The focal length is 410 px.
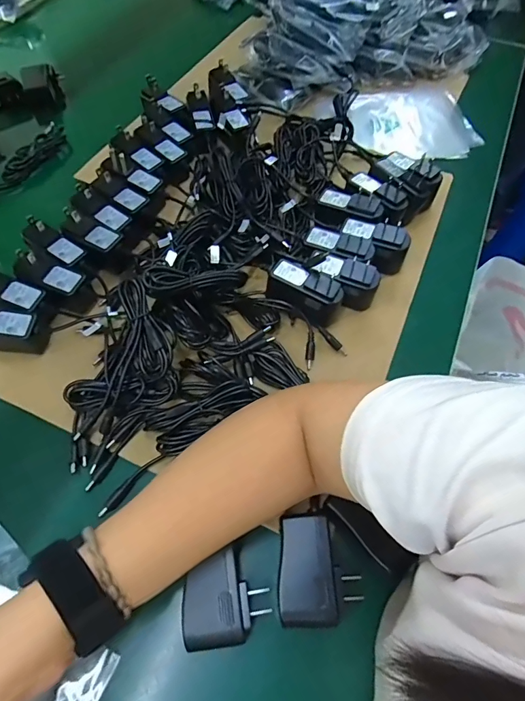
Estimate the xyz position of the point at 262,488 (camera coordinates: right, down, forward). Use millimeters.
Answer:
(0, 98, 291)

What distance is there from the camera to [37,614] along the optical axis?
20.8 cm

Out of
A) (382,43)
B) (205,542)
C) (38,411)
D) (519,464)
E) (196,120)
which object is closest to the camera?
(519,464)

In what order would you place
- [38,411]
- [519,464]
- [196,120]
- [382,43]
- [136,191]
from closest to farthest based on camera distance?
[519,464] → [38,411] → [136,191] → [196,120] → [382,43]

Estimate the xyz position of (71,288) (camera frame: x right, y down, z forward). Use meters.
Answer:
(-0.180, -0.059, 0.388)

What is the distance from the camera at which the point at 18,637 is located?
0.199m

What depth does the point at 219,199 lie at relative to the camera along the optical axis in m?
0.473

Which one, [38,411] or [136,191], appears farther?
[136,191]

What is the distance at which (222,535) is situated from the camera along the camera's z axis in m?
0.278

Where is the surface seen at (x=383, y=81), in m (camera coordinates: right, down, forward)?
(0.190, -0.423, 0.647)

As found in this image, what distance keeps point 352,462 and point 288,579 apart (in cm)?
11.9

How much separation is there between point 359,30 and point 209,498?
664 mm

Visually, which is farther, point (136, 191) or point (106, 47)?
point (106, 47)

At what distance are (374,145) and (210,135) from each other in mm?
222

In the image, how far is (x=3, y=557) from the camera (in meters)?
0.314

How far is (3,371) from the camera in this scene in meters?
0.389

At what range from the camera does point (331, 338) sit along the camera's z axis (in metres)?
0.404

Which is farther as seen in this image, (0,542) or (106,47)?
(106,47)

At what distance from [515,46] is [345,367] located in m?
0.723

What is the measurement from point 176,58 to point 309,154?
39.4cm

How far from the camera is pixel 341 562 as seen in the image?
30.8cm

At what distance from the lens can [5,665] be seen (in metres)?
0.191

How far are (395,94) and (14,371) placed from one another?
64.0cm
